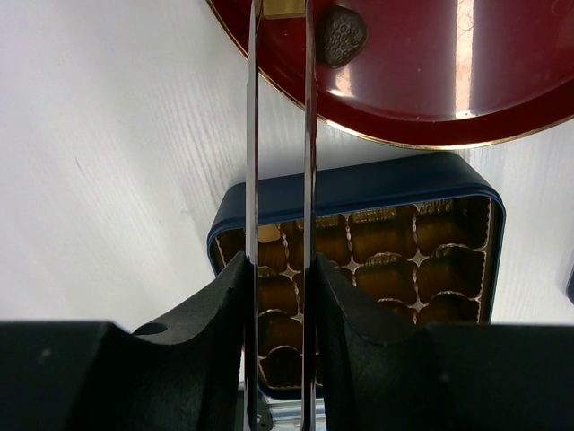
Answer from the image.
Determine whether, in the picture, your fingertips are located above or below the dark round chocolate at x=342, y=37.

below

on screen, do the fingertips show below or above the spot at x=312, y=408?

above

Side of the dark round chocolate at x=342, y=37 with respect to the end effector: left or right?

right

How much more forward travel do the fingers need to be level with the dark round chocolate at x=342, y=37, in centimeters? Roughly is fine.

12

